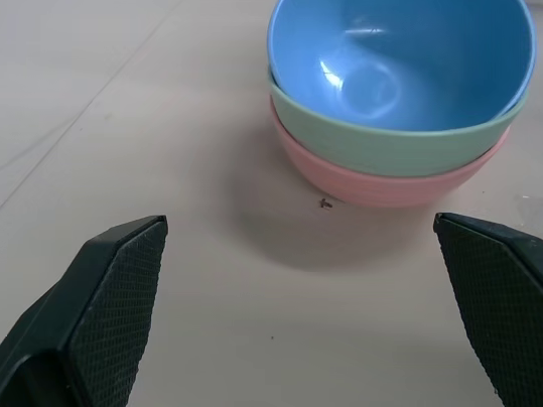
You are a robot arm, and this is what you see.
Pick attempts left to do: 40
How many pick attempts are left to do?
There are 40 pick attempts left to do.
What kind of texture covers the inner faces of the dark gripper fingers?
A fine grid-like texture
Farther one, the spot at pixel (480, 295) or the green bowl at pixel (386, 144)?
the green bowl at pixel (386, 144)
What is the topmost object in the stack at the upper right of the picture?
Bowl
Estimate the camera's range to the pink bowl at pixel (386, 186).
~188 mm
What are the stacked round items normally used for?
Holding or serving food
